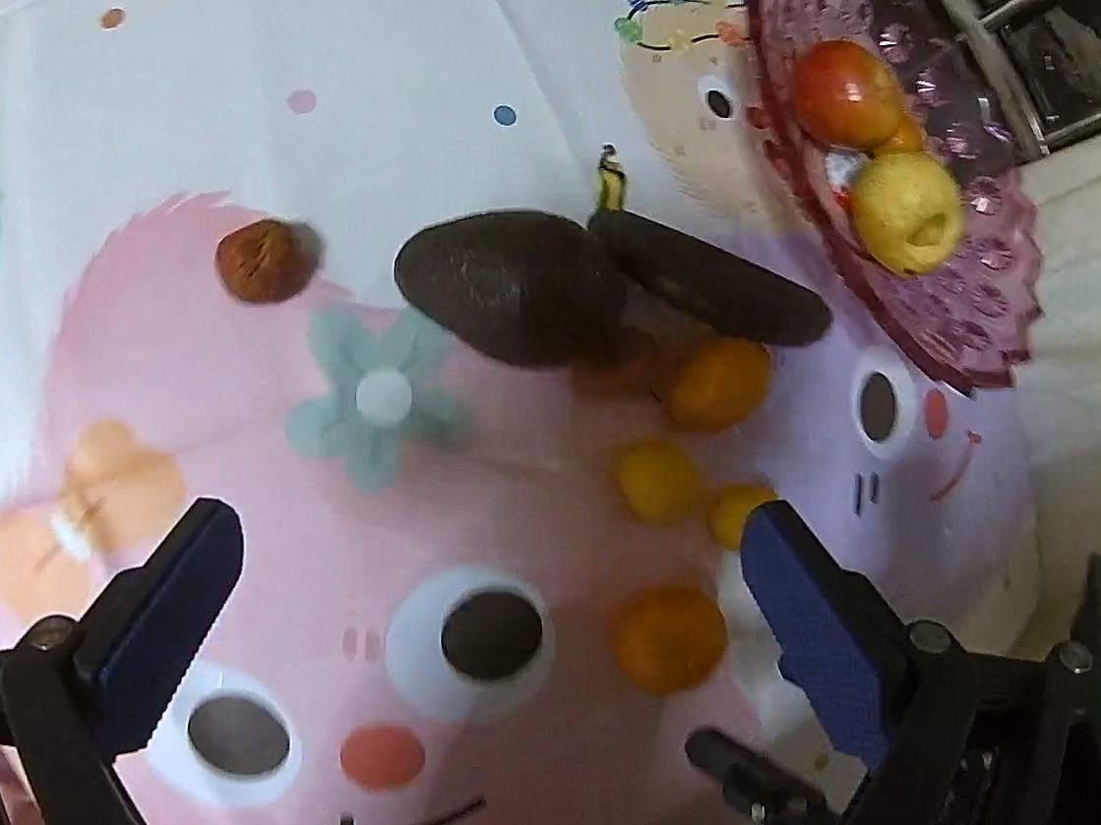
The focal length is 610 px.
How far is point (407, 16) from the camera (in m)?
0.260
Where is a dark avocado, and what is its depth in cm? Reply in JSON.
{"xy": [528, 288], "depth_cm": 19.7}
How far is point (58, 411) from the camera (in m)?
0.191
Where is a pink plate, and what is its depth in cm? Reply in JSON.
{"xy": [960, 320], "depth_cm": 27.7}
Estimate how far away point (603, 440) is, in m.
0.246
